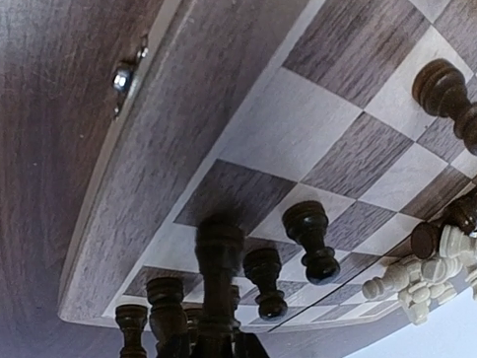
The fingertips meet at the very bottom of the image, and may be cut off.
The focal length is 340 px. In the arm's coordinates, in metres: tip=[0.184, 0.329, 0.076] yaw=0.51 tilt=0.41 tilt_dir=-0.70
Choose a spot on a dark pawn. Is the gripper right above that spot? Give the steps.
Dark pawn: at (306, 222)
Going straight down, the gripper lands at: (212, 349)
Error right in the picture ≈ 0.037 m
Error up in the picture ≈ 0.013 m
Picture right, in the arm's axes = (cos(yaw), sin(yaw)) = (cos(0.51), sin(0.51)) = (0.873, 0.488)
Picture up, in the arm's axes = (-sin(yaw), cos(yaw)) = (-0.488, 0.873)
Move = error right × picture right + error up × picture up = 0.037 × (0.873, 0.488) + 0.013 × (-0.488, 0.873) = (0.026, 0.029) m
Target = tip + move = (0.184, 0.329) + (0.026, 0.029) = (0.210, 0.358) m
Length of the move = √(0.026² + 0.029²) = 0.039 m
Lined up (within 0.02 m)? 0.039 ≥ 0.02, so no
